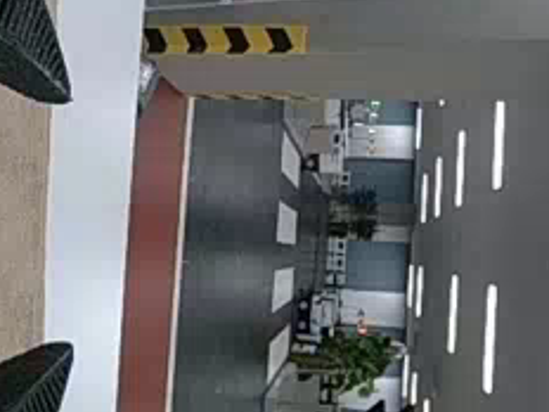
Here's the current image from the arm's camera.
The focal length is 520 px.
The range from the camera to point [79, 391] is 501 millimetres.
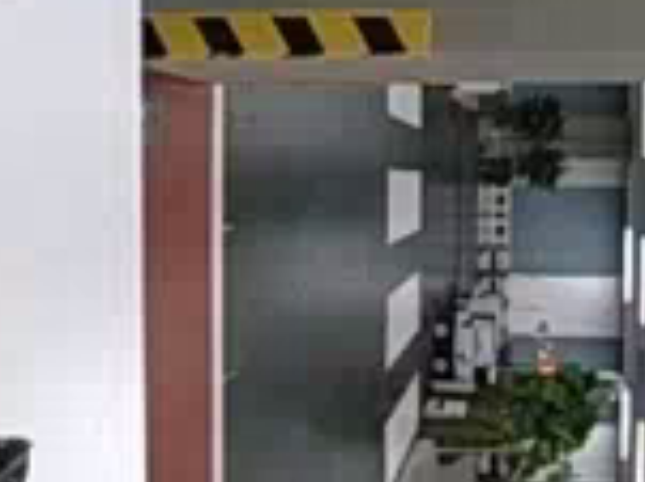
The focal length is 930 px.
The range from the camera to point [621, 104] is 8533 millimetres.
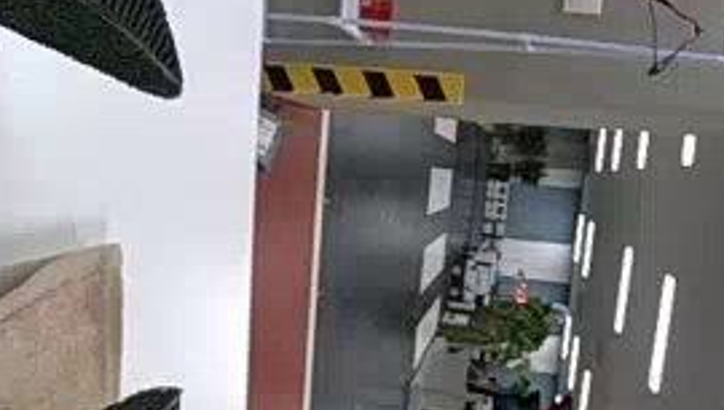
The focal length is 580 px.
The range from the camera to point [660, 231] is 6616 millimetres.
